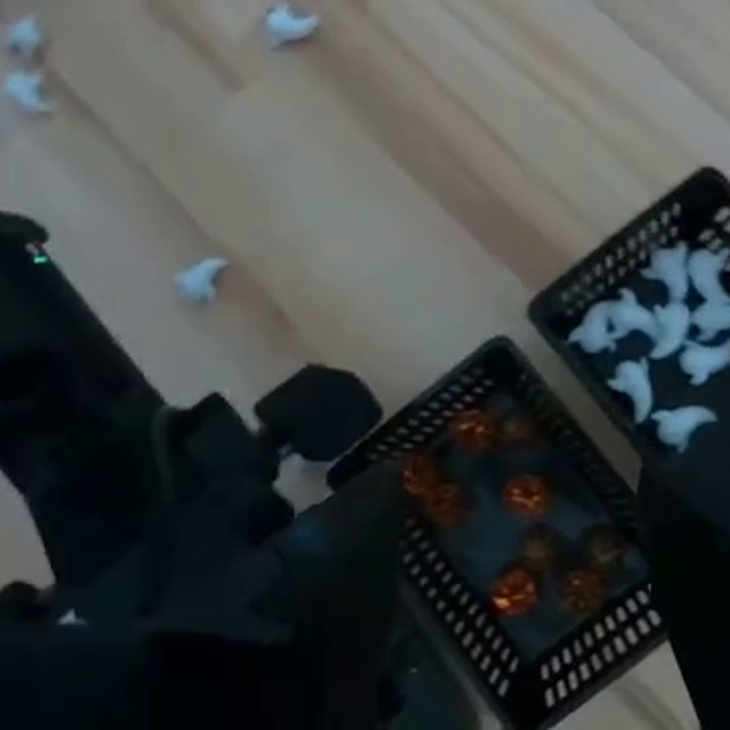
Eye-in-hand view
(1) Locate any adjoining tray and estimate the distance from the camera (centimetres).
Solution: x=479, y=607, 35 centimeters
